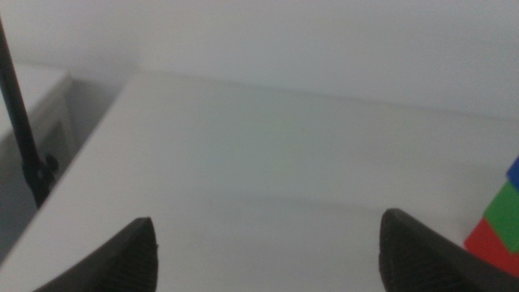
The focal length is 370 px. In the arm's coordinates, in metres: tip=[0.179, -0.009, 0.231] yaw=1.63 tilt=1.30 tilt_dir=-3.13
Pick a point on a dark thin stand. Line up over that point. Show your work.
Dark thin stand: pixel (23, 154)
Where the gripper would land: below the image
Gap right in the image ≈ -0.257 m
Gap up in the image ≈ 0.277 m
Image right, in the arm's axes = (cos(yaw), sin(yaw)) = (cos(1.63), sin(1.63)) = (-0.059, 0.998)
Image up, in the arm's axes = (-sin(yaw), cos(yaw)) = (-0.998, -0.059)
Move = gap right · image right + gap up · image up = -0.257 · (-0.059, 0.998) + 0.277 · (-0.998, -0.059) = (-0.261, -0.273) m
New position = tip + move = (0.179, -0.009) + (-0.261, -0.273) = (-0.082, -0.282) m
Distance to move = √((-0.261)² + (-0.273)²) = 0.378 m
Lined up already (within 0.02 m)? 0.378 ≥ 0.02, so no
